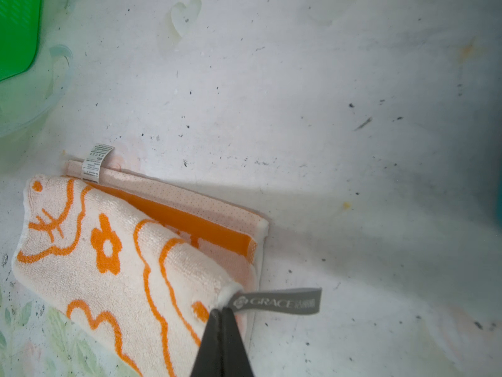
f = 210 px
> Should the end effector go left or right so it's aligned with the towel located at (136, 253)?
left
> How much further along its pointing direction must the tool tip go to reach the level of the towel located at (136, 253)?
2.4 inches
